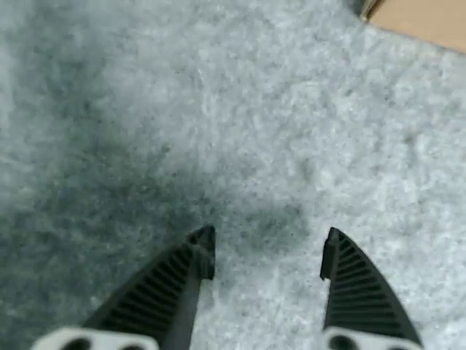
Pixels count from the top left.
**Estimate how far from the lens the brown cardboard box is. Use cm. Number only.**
13.4

